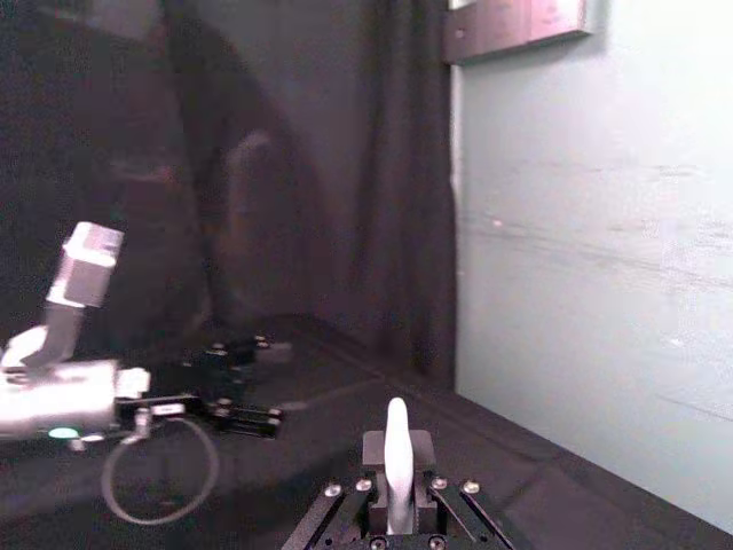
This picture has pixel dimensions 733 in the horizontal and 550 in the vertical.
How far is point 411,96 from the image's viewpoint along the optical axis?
86.3cm

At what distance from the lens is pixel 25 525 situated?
15.76 inches

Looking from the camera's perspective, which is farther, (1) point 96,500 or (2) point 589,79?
(2) point 589,79

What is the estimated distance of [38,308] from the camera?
0.718 metres

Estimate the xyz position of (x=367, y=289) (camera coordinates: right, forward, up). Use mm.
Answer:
(3, 956, -29)

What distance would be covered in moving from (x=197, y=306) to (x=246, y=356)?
0.449 m

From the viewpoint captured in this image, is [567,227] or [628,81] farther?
[567,227]

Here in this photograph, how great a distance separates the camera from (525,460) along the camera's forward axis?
46.0cm

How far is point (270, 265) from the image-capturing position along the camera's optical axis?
2.921ft

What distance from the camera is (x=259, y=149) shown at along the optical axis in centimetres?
81.7

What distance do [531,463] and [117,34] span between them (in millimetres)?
804

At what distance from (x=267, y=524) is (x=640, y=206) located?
64.4 cm

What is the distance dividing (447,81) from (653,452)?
0.737m

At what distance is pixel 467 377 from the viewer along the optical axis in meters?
1.000

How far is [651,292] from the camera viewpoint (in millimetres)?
669

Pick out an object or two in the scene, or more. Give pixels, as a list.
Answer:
- spoon handle [397, 460]

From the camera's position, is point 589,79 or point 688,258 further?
point 589,79

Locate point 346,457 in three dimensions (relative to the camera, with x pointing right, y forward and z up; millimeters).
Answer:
(-21, 477, -193)
